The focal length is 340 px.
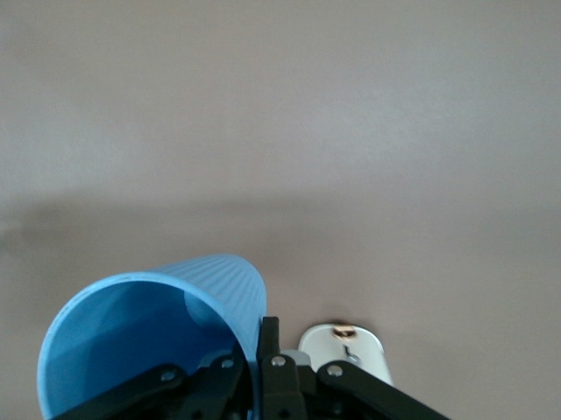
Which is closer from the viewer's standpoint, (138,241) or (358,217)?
(358,217)

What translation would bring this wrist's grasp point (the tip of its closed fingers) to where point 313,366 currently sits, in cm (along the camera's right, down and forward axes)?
(5.5, 16.2, 31.9)

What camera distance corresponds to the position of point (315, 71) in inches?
20.14

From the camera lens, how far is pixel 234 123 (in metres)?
0.539

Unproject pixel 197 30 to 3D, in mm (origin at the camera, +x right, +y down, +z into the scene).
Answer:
(-132, -281, 521)

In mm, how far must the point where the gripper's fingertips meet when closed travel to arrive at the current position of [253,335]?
32

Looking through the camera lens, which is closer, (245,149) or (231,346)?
(231,346)

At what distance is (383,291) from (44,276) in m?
0.615

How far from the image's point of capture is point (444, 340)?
0.558 m

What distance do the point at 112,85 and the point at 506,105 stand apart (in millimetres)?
609

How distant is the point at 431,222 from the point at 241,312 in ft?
1.531

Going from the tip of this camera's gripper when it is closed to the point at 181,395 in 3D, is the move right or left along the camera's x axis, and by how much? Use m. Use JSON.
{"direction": "left", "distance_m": 0.021}

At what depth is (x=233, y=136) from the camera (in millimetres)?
543

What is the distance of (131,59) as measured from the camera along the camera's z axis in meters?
0.540

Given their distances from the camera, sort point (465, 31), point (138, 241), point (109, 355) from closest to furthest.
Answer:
point (109, 355), point (465, 31), point (138, 241)

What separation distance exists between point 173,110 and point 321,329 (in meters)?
0.434

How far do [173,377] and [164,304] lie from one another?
0.318 ft

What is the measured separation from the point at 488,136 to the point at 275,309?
43.2cm

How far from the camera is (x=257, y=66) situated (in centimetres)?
52.0

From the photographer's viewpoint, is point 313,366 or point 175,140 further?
point 175,140

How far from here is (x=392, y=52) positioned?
0.494 m

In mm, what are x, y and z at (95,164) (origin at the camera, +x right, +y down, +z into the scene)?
(-320, -80, 578)

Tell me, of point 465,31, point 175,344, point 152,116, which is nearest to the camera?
point 175,344

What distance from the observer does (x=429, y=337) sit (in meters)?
0.560

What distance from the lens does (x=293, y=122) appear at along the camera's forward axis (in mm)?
528

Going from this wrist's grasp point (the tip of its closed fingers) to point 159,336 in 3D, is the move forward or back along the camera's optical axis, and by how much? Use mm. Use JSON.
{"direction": "forward", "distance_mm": 25}

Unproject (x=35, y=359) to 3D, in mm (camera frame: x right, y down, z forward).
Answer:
(-486, 291, 660)
